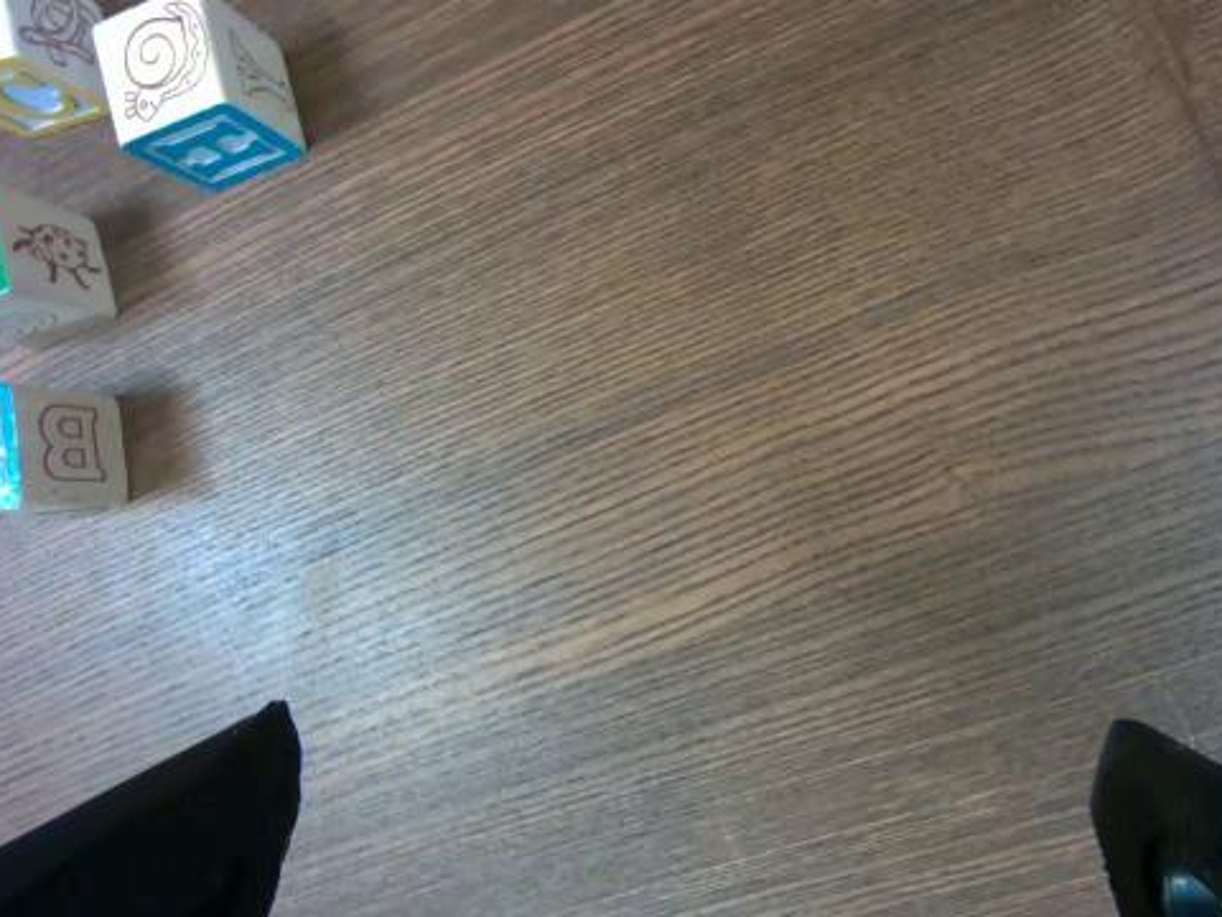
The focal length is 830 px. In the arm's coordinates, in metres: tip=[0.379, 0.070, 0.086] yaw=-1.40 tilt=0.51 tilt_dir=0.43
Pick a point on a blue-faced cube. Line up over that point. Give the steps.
Blue-faced cube: at (204, 103)
Where the gripper would land: (758, 631)
Offset right in the picture ~ -0.125 m
Offset up in the picture ~ 0.120 m
Picture right, in the arm's axes = (cos(yaw), sin(yaw)) = (cos(-1.40), sin(-1.40)) = (0.170, -0.985)
Picture up, in the arm's axes = (-sin(yaw), cos(yaw)) = (0.985, 0.170)
Move = offset right * picture right + offset up * picture up = -0.125 * (0.170, -0.985) + 0.120 * (0.985, 0.170) = (0.097, 0.144) m
New position = tip + move = (0.379, 0.070) + (0.097, 0.144) = (0.476, 0.214) m
Distance to move = sqrt(0.097**2 + 0.144**2) = 0.174 m
Lined up to begin with (within 0.02 m)? 0.174 >= 0.02, so no
